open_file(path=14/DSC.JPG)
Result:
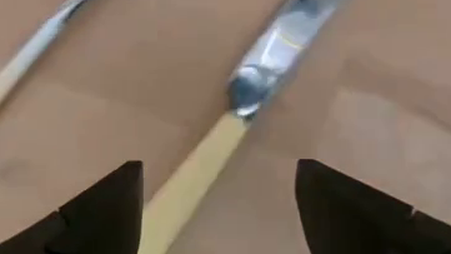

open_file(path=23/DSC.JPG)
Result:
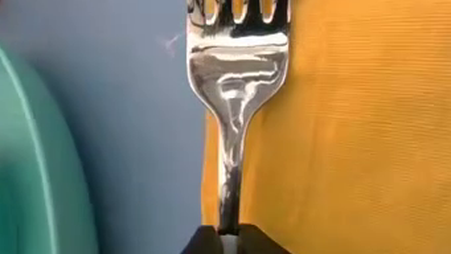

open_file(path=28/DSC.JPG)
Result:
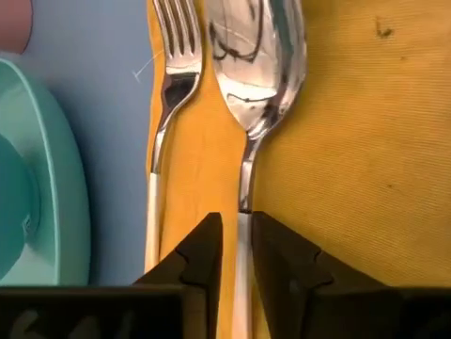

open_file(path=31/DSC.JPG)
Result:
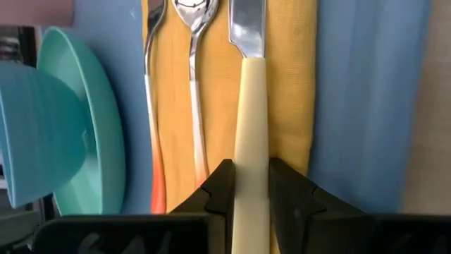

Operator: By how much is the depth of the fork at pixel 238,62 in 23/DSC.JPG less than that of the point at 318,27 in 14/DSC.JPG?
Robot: 3.9 centimetres.
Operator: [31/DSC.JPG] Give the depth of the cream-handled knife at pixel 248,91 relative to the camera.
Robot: 10.0 centimetres.
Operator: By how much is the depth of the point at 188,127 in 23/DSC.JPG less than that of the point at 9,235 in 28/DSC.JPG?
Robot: 4.7 centimetres.
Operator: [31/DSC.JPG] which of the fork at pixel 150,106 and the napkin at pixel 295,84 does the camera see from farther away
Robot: The fork.
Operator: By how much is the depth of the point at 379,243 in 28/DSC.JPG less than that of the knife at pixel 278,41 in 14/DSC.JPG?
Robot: 6.8 centimetres.
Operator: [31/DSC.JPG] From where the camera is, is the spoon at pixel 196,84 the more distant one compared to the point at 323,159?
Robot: Yes.
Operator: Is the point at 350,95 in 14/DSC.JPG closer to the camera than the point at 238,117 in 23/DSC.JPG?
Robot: No.
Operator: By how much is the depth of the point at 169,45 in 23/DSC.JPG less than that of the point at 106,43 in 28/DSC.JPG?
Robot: 2.4 centimetres.
